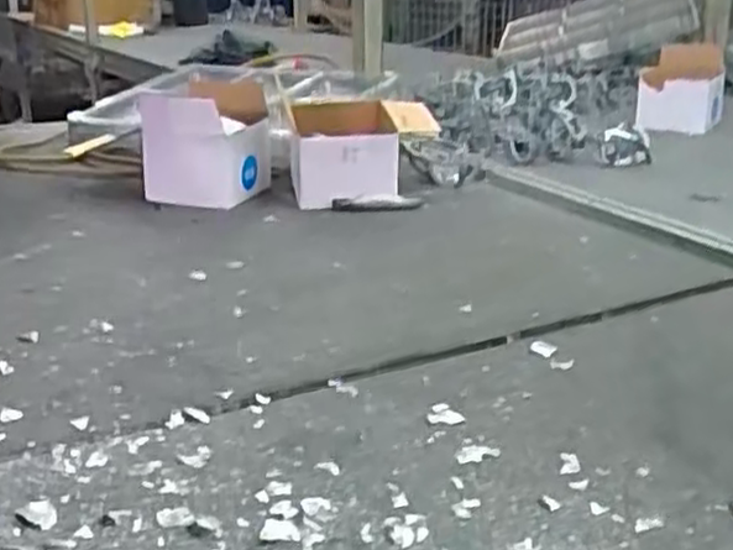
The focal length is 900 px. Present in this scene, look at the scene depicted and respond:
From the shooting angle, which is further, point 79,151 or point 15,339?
point 79,151

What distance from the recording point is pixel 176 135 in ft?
3.543

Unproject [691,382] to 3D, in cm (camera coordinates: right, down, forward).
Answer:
(25.3, 8.4, 72.1)

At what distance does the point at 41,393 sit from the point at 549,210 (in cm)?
66.3

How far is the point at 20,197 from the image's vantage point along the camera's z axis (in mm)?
1175

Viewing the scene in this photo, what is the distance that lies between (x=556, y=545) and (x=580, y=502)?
49 millimetres

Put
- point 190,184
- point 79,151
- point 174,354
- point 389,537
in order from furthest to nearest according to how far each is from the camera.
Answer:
point 79,151, point 190,184, point 174,354, point 389,537

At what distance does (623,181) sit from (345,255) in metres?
0.582

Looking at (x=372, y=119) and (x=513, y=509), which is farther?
(x=372, y=119)

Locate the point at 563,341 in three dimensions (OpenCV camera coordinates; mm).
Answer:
(166, 56, 777)

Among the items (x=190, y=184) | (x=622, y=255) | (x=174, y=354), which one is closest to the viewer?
(x=174, y=354)

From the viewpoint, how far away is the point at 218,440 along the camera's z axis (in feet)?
2.034

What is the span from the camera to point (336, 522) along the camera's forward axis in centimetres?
53.7

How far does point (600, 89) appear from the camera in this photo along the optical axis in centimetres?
192.6

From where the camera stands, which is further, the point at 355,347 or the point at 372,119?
the point at 372,119

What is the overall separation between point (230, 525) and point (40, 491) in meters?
0.128

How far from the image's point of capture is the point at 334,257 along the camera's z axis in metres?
0.954

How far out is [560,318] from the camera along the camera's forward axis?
82.1 cm

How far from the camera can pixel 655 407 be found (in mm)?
681

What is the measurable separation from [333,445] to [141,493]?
0.135 meters

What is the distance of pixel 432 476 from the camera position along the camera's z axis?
58.4cm

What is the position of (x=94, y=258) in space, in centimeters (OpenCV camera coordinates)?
(-29.7, -1.8, 97.5)

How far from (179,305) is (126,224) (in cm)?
28.8
